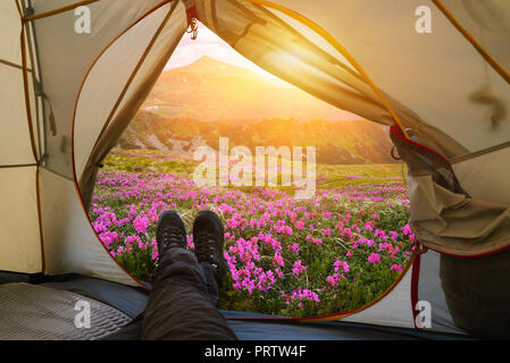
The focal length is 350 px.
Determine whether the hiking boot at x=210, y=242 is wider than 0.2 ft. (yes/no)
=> Yes.
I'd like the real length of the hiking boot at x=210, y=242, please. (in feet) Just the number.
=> 0.9
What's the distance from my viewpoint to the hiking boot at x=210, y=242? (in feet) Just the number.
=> 4.2
